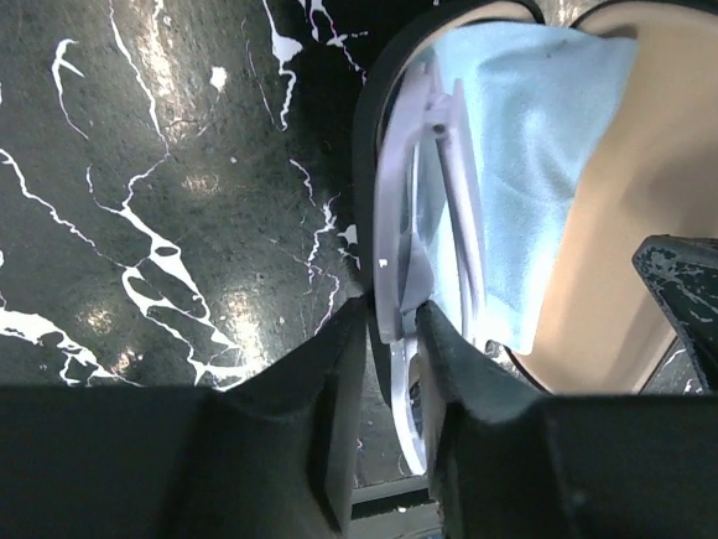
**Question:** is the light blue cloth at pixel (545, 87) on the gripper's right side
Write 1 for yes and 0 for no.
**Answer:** 1

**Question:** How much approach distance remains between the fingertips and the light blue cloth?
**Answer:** 3.0 cm

